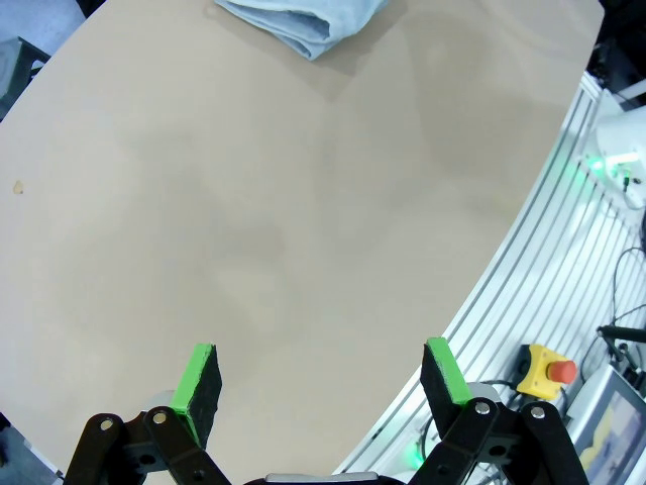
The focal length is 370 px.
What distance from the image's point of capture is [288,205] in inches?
14.41

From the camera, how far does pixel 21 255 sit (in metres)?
0.322

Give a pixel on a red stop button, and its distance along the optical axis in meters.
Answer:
(550, 373), 0.466 meters

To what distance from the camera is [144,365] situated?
1.108 feet

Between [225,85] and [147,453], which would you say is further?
[225,85]

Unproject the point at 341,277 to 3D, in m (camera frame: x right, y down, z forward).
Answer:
(0.020, 0.029, 0.369)

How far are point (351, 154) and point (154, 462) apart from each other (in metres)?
0.341

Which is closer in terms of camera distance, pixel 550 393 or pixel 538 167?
pixel 538 167

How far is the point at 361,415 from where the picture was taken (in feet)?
1.196

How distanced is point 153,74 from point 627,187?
847mm

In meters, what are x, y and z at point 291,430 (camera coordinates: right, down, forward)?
(-0.033, 0.192, 0.354)

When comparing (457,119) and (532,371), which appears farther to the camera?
(532,371)

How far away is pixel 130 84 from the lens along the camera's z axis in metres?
0.349

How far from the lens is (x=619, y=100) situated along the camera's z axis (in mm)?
603

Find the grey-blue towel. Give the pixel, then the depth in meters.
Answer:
(298, 22), 0.374 meters

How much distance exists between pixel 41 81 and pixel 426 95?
1.591ft

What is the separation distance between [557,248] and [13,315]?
0.823m

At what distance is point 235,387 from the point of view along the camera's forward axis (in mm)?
349

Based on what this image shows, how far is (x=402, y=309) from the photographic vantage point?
1.233 ft
